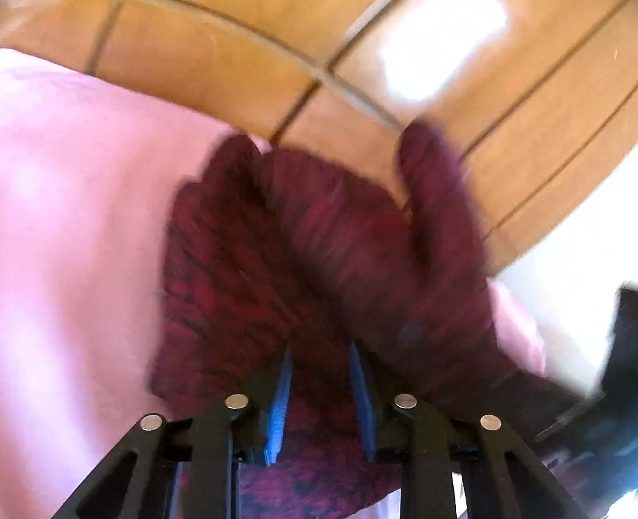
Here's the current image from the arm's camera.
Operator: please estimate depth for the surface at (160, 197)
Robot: Maybe 21.2 centimetres.
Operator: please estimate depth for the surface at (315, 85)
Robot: Maybe 40.8 centimetres.
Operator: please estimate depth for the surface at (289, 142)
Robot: Maybe 50.3 centimetres.
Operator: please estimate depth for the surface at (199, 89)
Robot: Maybe 37.0 centimetres.
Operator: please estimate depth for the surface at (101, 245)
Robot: Maybe 16.0 centimetres.
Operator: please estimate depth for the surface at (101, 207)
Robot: Maybe 17.0 centimetres.
